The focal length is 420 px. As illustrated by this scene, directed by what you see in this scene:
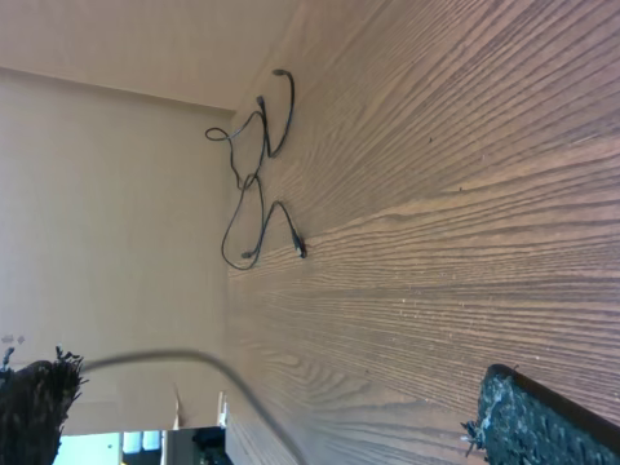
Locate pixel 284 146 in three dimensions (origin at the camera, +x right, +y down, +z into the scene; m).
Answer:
(-0.041, -0.138, 0.674)

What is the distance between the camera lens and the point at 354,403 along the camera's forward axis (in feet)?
1.440

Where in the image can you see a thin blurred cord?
[191,358]

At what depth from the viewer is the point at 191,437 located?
9.710ft

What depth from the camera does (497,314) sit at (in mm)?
281

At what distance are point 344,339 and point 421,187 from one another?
19.7 centimetres

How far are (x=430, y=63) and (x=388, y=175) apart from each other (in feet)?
0.335

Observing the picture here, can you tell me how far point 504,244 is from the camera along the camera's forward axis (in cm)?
27.8

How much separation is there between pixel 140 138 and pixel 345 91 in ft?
2.172

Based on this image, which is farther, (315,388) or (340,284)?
(315,388)

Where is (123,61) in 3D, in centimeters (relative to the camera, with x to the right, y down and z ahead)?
(-37.0, -33.9, 80.1)

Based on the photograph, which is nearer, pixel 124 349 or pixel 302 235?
pixel 302 235

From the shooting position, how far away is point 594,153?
23.0 centimetres

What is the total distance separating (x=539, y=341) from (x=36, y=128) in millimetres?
1024

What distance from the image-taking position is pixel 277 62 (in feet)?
2.401

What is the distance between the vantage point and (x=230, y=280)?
965 millimetres

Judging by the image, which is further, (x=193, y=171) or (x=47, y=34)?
(x=193, y=171)

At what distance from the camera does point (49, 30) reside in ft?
2.297
